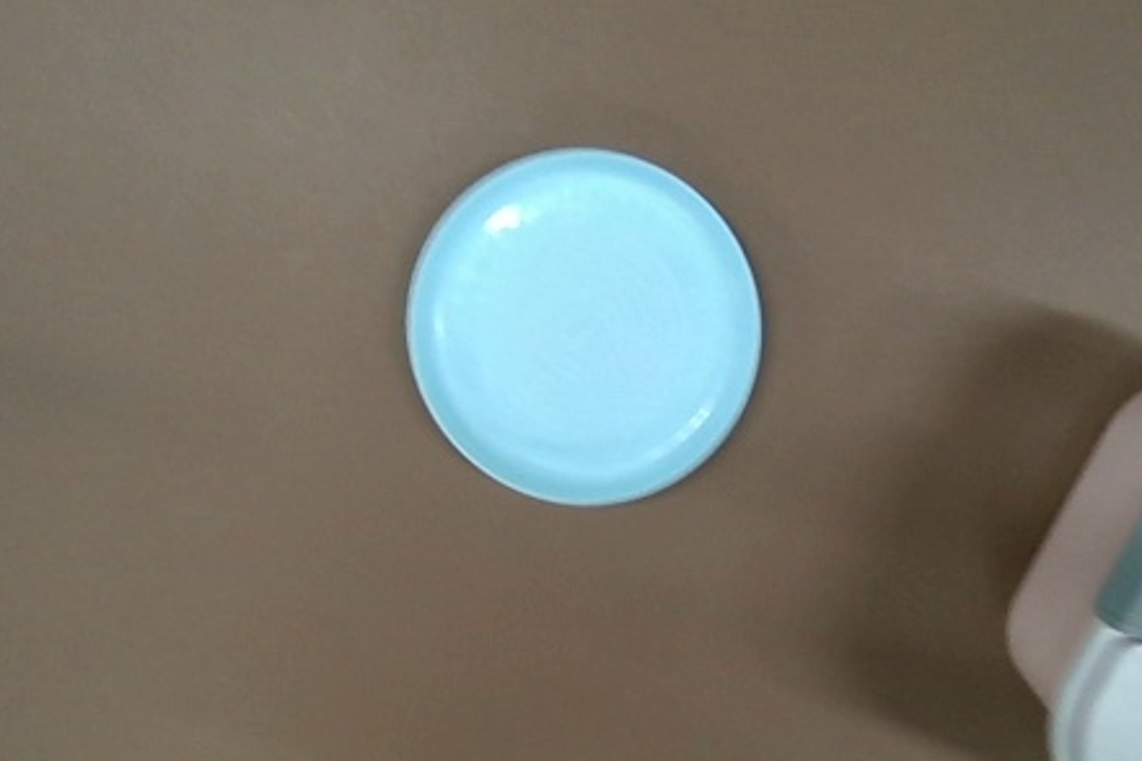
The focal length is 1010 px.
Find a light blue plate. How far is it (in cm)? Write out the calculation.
Pixel: (583, 298)
Edges: (407, 327), (760, 327)
Span in pixels = 760 - 407 = 353 px
Actual span ~ 18.8 cm
Depth = focal length * actual span / span in pixels = 1010 * 18.8 / 353 = 53.8 cm
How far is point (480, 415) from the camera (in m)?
0.554
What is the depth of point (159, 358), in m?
0.553
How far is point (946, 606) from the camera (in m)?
0.586
